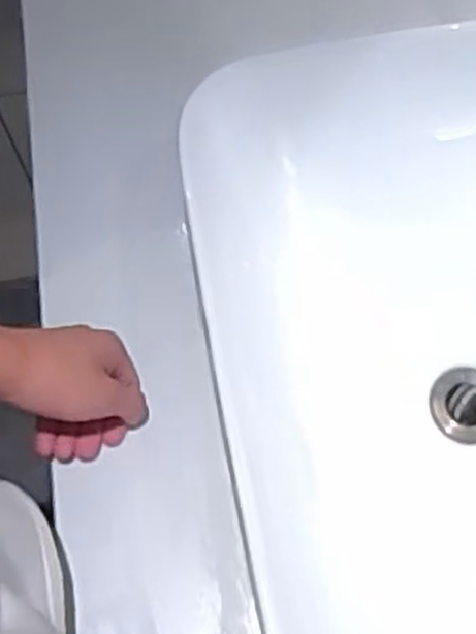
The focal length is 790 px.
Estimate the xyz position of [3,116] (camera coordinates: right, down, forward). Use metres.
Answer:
(-0.307, -0.268, 1.044)

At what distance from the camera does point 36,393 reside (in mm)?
527

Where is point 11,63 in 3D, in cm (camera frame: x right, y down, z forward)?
(-28.8, -32.5, 99.9)

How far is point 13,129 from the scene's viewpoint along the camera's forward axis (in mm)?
1057

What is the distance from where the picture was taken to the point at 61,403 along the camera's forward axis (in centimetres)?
54.1

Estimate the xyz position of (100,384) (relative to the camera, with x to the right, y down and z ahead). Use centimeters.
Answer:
(-8.9, 4.0, 55.7)

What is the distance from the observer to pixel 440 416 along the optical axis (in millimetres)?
635

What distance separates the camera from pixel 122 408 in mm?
575

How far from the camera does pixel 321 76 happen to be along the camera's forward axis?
59.0 centimetres

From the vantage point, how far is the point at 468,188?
621 millimetres

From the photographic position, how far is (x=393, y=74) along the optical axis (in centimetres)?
58.8

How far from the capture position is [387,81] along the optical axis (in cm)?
59.1
